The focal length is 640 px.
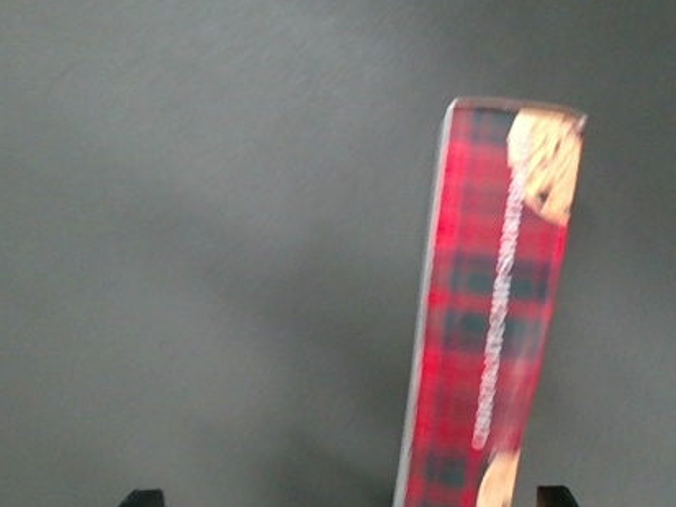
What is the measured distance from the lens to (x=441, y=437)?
0.663 ft

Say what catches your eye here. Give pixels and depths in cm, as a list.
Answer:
- plaid box [495,358]: 19.6 cm

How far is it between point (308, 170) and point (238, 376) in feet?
0.311

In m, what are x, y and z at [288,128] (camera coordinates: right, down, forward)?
(-0.020, -0.051, 0.264)

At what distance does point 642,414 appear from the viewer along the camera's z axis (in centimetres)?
27.0

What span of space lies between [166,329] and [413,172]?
4.95 inches

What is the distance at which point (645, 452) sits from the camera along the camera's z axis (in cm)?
27.1

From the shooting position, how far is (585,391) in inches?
10.64

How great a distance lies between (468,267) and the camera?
19.3 centimetres

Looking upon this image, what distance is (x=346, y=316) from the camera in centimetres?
27.3

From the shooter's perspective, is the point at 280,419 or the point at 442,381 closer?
the point at 442,381

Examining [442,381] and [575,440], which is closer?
[442,381]

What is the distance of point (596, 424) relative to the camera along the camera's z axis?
27.1 centimetres

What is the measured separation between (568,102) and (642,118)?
0.033m

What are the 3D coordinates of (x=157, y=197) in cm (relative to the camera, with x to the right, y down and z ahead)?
(-7.4, -2.3, 27.2)

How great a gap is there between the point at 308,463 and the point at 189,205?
4.92 inches

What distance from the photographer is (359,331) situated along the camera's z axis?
273 millimetres
